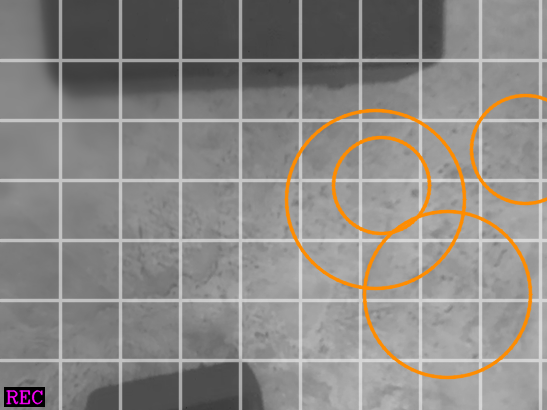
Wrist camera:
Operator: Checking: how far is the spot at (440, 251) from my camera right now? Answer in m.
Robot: 0.099
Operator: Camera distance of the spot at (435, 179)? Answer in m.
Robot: 0.099
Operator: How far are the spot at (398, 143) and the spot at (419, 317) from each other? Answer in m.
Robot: 0.030
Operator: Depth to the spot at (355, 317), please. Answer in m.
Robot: 0.096
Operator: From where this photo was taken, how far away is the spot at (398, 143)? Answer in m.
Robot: 0.097
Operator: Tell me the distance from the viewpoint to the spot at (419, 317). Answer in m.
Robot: 0.099
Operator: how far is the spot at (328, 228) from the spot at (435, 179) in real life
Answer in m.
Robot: 0.021
